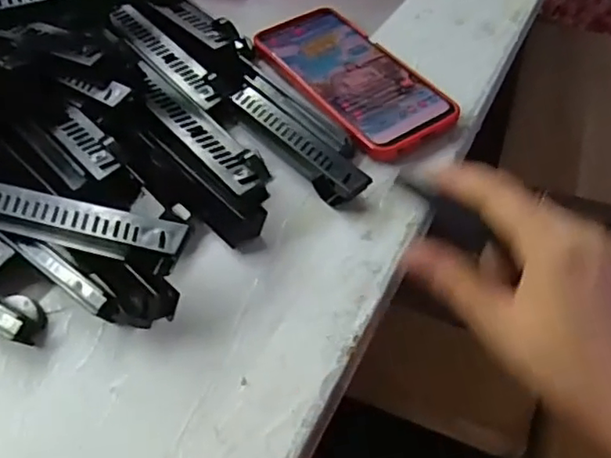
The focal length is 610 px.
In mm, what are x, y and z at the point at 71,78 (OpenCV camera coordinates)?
(-149, -96, 396)

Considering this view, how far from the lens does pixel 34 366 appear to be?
1.070ft

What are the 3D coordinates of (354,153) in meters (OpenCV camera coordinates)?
(0.033, -0.052, 0.411)

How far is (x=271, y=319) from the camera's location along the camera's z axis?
0.336m

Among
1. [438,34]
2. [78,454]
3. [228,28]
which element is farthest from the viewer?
[438,34]

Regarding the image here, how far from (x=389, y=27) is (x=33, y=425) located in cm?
38.1

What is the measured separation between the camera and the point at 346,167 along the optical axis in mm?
381

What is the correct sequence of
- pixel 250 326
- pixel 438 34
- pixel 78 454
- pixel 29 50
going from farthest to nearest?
pixel 438 34
pixel 29 50
pixel 250 326
pixel 78 454

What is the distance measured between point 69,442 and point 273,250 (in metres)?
0.144

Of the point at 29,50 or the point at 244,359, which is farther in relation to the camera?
the point at 29,50

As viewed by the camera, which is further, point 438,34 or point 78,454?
point 438,34

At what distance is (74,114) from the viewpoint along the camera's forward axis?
39.5 cm

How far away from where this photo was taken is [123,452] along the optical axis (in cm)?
29.5

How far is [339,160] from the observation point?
384mm

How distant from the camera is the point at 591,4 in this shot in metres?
1.255

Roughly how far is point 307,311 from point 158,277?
0.269ft

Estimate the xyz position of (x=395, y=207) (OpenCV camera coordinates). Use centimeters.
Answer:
(5.6, -1.4, 37.9)

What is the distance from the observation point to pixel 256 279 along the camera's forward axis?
353 mm

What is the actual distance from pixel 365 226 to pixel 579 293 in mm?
142

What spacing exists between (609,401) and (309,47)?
1.052 feet

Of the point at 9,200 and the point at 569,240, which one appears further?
the point at 9,200

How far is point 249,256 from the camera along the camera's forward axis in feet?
1.190
